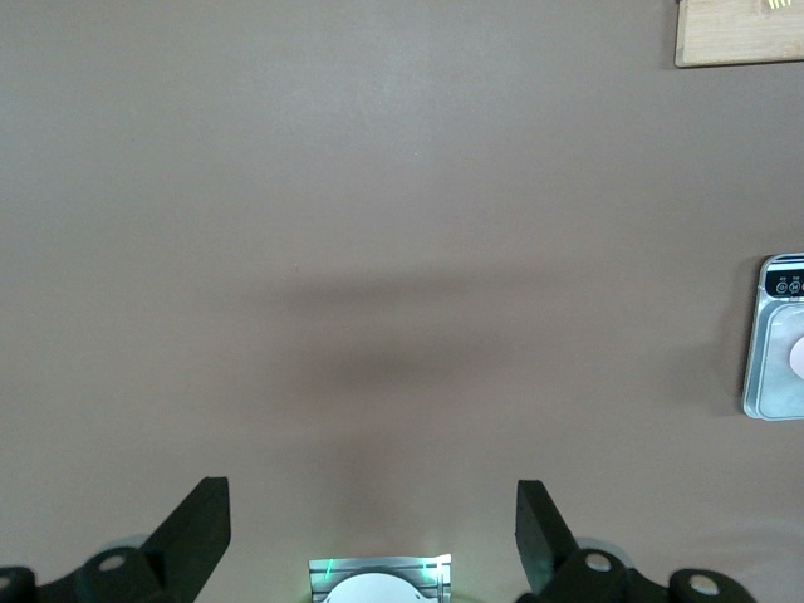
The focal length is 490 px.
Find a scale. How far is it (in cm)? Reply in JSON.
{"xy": [779, 339], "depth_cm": 54.9}
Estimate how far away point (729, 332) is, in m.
0.576
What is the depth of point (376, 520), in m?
0.645
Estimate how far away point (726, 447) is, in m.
0.621
